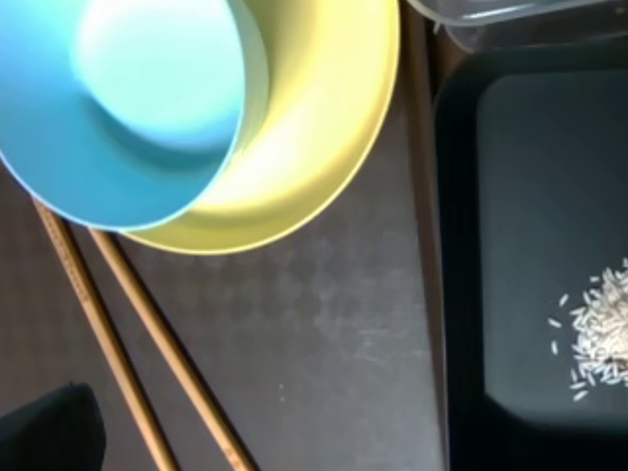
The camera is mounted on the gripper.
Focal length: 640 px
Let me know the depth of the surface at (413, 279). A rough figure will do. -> 11 inches.
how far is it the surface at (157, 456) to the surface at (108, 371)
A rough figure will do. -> 2 inches.
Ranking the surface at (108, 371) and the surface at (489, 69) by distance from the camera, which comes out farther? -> The surface at (108, 371).
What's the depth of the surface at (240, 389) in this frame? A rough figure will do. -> 13 inches.
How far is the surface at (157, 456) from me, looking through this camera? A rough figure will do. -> 14 inches.
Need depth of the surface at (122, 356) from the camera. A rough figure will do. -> 14 inches.
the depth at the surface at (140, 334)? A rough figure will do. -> 13 inches.
